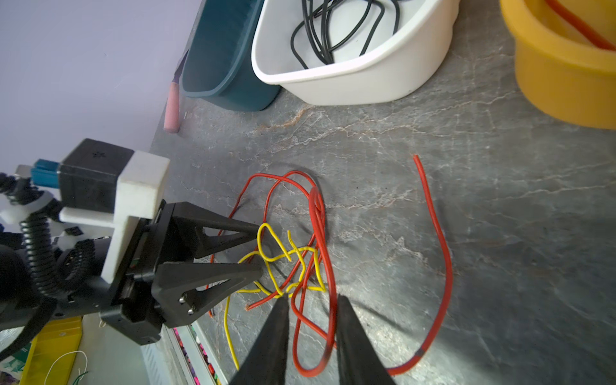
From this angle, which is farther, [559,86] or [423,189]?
[423,189]

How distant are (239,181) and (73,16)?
1.806ft

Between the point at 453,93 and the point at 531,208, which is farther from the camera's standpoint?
the point at 453,93

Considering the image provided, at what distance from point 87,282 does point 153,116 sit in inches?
21.75

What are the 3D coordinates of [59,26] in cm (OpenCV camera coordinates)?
(-52.3, -30.7, 44.6)

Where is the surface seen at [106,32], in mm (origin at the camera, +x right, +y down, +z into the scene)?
(-469, -325, 492)

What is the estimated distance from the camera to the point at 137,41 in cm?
53.0

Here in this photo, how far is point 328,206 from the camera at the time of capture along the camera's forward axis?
0.633 ft

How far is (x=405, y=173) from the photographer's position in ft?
0.521

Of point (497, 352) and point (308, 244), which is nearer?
point (497, 352)

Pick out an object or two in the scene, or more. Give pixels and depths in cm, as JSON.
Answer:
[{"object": "yellow knot", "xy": [226, 320], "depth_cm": 24.1}]

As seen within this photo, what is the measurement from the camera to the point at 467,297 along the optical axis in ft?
0.406

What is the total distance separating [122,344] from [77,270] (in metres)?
0.373

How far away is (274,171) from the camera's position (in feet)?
0.808

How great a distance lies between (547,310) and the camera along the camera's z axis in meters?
0.105

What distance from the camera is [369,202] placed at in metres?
0.170

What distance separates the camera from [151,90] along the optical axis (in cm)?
57.0

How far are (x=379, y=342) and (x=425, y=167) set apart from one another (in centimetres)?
11.6
